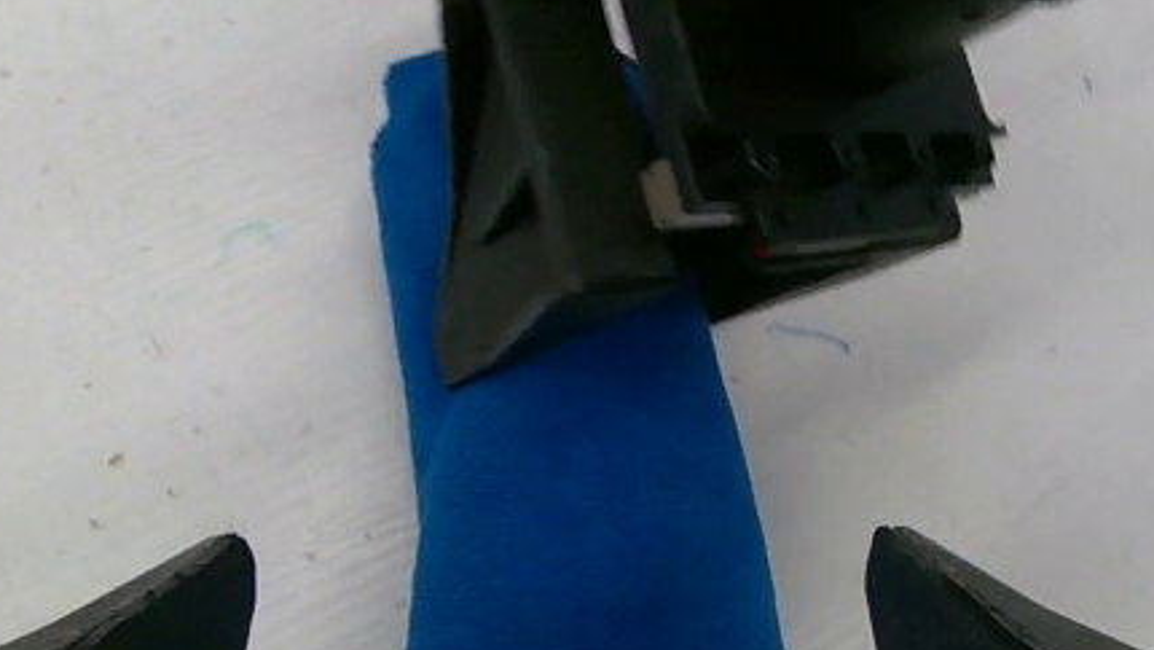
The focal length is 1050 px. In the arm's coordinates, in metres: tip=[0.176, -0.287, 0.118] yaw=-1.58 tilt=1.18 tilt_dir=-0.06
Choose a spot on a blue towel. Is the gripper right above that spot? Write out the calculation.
Blue towel: pixel (594, 640)
Where the gripper would land: (538, 595)
Offset right in the image ≈ 0.011 m
Offset up in the image ≈ -0.008 m
Image right, in the arm's axes = (cos(yaw), sin(yaw)) = (cos(-1.58), sin(-1.58)) = (-0.009, -1.000)
Image up, in the arm's axes = (-sin(yaw), cos(yaw)) = (1.000, -0.009)
Move = offset right × image right + offset up × image up = 0.011 × (-0.009, -1.000) + (-0.008) × (1.000, -0.009) = (-0.008, -0.011) m
Target = tip + move = (0.176, -0.287) + (-0.008, -0.011) = (0.168, -0.298) m
Distance to move = √((-0.008)² + (-0.011)²) = 0.014 m
Lined up (within 0.02 m)? 0.014 < 0.02, so yes
